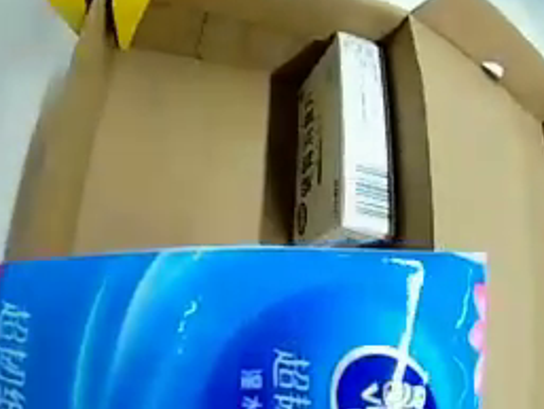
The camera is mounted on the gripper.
The distance from the camera to the box near (170, 153) is 10.0in.
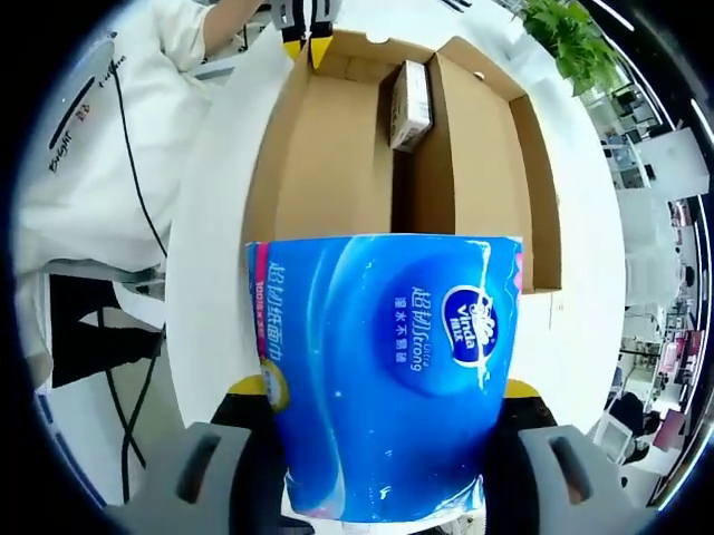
The distance from the camera to the carton near (409, 104) is 8.0in.
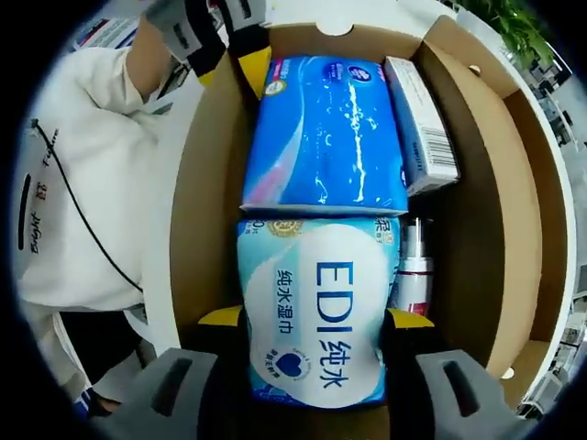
The distance from the camera to the wipes pack near (316, 307) is 3.4in.
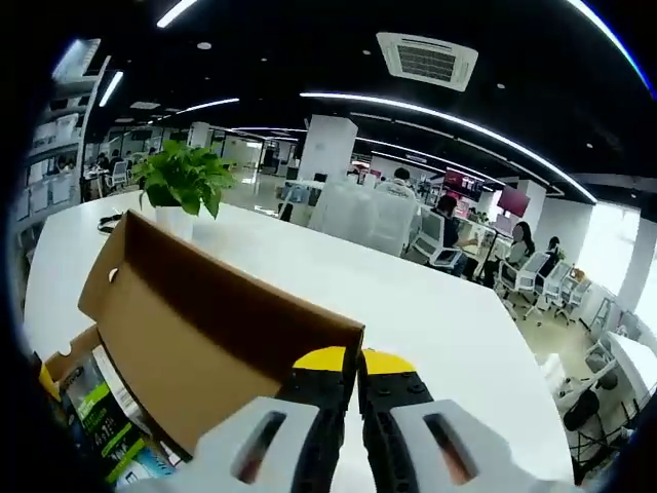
The distance from the camera to the potted plant near (183, 184) is 18.0in.
